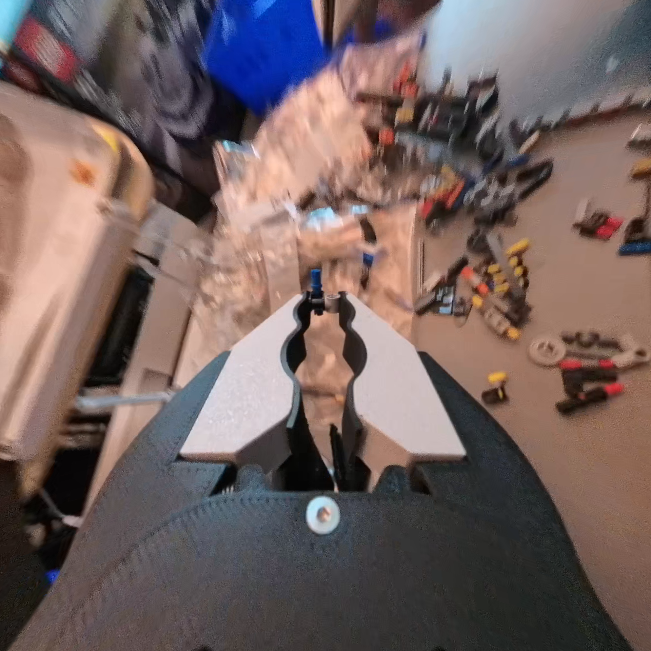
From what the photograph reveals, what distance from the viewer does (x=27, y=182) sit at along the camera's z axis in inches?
8.46

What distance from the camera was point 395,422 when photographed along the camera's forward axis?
0.070 m

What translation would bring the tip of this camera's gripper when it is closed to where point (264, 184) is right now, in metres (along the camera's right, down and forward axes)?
(-0.076, -0.162, 0.192)

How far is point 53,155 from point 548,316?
39.2cm

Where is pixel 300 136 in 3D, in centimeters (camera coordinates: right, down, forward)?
(-2.8, -21.1, 30.5)

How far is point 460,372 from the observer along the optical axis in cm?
20.7

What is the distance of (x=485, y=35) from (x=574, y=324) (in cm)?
30.0

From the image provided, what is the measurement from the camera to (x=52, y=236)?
0.708 feet

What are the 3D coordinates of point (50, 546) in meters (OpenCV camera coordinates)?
(-1.444, 1.159, 1.431)

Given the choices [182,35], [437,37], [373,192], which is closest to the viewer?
[373,192]

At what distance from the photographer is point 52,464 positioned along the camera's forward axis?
1.472 m

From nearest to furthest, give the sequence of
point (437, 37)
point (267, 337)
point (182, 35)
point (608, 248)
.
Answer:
point (267, 337) < point (608, 248) < point (437, 37) < point (182, 35)

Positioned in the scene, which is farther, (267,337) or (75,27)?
(75,27)

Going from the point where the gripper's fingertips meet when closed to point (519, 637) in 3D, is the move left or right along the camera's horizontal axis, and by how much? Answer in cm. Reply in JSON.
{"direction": "right", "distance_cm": 2.6}

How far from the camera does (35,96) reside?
1.022 ft

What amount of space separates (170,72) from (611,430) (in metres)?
0.638

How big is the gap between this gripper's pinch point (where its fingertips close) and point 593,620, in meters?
0.132

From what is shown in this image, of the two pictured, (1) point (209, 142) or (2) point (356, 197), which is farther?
(1) point (209, 142)

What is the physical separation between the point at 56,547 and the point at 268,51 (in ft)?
7.634

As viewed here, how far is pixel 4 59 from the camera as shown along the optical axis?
28.3 centimetres

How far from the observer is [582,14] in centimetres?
22.3

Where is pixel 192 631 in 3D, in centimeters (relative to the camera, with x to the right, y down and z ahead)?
(-1.8, 4.2, 3.8)

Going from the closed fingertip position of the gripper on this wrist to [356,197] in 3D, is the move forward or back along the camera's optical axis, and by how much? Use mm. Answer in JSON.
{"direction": "forward", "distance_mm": 128}

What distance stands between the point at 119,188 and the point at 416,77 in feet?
1.082

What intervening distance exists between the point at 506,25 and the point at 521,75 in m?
0.068

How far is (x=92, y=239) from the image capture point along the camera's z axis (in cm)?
21.3
